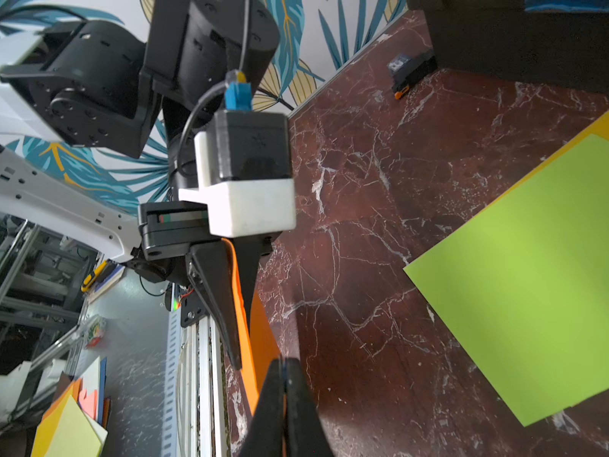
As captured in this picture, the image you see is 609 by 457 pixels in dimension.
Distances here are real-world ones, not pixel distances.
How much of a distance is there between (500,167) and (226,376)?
439mm

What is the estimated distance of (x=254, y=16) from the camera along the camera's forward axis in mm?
155

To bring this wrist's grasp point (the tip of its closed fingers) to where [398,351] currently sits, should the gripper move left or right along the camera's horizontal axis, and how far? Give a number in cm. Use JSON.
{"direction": "right", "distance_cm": 10.5}

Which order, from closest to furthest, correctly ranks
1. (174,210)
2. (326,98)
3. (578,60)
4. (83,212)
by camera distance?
(174,210) → (578,60) → (83,212) → (326,98)

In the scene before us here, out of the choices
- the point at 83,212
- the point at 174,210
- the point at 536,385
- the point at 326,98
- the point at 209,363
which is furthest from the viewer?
the point at 326,98

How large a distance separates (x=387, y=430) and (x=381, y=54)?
1.817 ft

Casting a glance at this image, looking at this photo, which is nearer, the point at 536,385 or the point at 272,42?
the point at 272,42

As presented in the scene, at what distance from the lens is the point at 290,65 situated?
593mm

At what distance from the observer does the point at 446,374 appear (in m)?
0.254

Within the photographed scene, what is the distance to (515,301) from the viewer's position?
0.250m

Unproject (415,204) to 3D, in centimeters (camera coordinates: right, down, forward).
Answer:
(13.9, -2.9, 34.0)

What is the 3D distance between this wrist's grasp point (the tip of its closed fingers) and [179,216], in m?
0.107

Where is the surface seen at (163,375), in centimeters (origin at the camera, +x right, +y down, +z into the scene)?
(-25.9, 25.0, 44.9)

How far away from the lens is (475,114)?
0.348 meters

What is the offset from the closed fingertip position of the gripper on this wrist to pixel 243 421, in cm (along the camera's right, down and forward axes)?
(-7.5, 19.0, 24.3)

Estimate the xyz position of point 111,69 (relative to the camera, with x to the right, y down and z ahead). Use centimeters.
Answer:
(-13.5, -10.3, 16.6)

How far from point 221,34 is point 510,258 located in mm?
301

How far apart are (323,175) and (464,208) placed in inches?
8.49

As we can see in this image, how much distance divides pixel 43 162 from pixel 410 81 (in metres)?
0.822

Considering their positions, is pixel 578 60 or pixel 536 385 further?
pixel 578 60

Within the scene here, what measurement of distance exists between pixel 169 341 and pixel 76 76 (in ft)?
1.499

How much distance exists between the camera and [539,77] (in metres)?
0.309

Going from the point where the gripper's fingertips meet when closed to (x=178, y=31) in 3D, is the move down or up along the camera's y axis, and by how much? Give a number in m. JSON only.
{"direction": "up", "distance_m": 0.156}

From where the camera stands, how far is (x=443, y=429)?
239 millimetres

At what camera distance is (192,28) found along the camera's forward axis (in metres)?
0.138

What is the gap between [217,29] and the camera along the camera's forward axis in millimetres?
133

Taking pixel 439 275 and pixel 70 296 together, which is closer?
pixel 439 275
